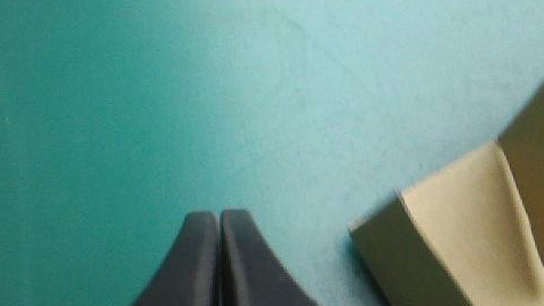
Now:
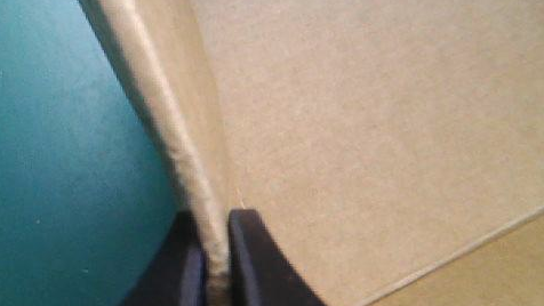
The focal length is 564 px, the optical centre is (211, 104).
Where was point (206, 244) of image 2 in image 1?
moved
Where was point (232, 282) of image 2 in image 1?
on the gripper
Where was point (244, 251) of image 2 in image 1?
on the gripper
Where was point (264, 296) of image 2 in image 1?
on the gripper
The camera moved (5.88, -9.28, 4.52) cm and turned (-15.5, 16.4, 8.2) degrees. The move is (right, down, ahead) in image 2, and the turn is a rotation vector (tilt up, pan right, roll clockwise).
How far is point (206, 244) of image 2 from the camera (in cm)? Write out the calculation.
Same point in image 1: it moved, so can't triangulate
Depth by eye ≈ 10.1 cm
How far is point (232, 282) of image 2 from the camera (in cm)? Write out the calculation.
Same point in image 1: it moves with the camera, so can't triangulate
Depth by eye ≈ 10.0 cm
